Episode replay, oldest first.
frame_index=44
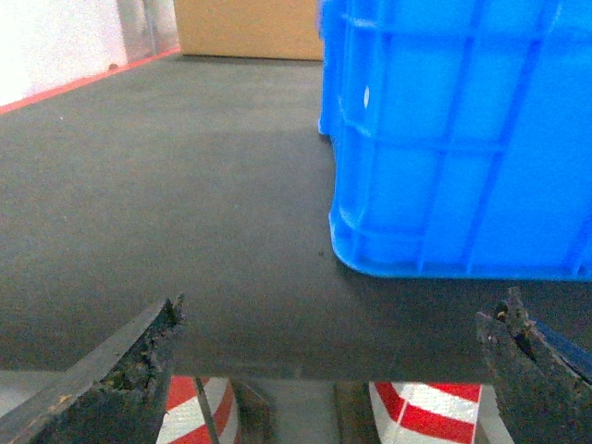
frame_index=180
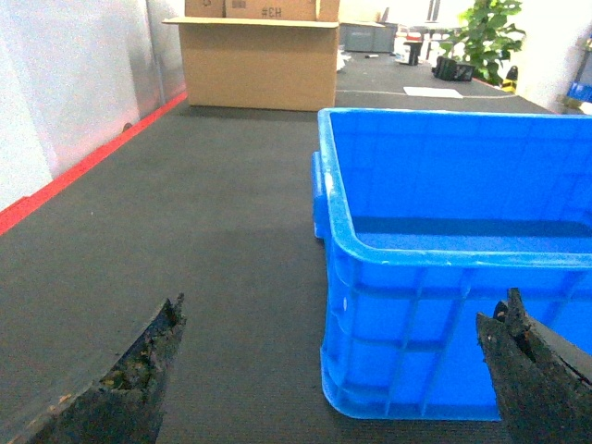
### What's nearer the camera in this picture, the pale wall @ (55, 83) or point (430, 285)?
That's point (430, 285).

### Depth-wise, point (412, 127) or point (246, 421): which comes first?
Point (246, 421), by the look of it.

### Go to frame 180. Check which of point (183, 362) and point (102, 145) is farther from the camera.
It's point (102, 145).

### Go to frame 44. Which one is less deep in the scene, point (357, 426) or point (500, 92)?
Point (500, 92) is closest.

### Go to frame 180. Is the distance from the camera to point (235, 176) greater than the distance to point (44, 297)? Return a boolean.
True

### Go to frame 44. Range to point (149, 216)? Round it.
Its depth is about 30 cm.

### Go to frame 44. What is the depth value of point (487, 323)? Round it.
Around 10 cm.

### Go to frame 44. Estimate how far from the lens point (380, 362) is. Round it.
I'd say 21 cm.

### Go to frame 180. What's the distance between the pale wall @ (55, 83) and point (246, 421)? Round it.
Around 73 cm, point to point.

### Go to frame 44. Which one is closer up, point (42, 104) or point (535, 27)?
That's point (535, 27).

